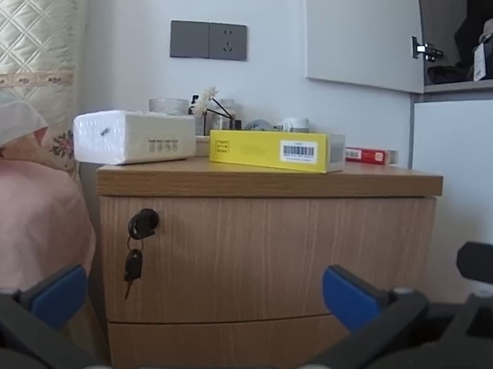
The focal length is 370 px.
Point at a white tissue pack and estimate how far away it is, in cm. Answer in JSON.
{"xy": [114, 137], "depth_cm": 37.7}
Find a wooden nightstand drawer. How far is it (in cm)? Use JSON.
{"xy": [218, 260], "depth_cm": 37.0}
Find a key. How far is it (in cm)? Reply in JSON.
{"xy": [133, 265], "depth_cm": 33.3}
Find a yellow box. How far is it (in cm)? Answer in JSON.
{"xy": [290, 151], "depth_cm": 38.0}
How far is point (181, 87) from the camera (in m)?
0.772
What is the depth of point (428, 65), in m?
0.811
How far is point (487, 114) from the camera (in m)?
0.592
